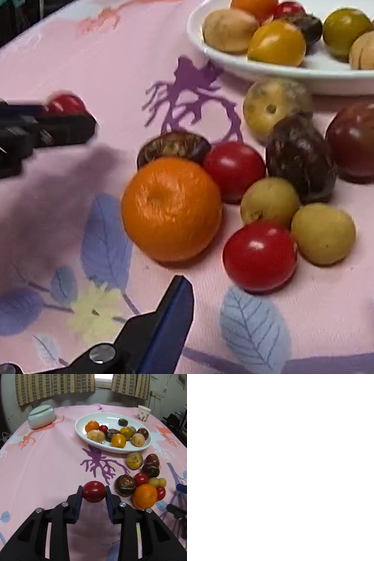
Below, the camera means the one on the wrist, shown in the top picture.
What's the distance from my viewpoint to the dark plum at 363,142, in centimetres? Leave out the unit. 15.7
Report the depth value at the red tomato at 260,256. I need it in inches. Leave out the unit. 5.4
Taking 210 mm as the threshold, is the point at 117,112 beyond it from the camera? Yes
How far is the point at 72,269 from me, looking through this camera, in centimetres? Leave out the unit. 18.8
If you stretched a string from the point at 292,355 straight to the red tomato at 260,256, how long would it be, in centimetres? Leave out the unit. 4.2
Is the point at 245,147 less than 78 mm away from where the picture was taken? No
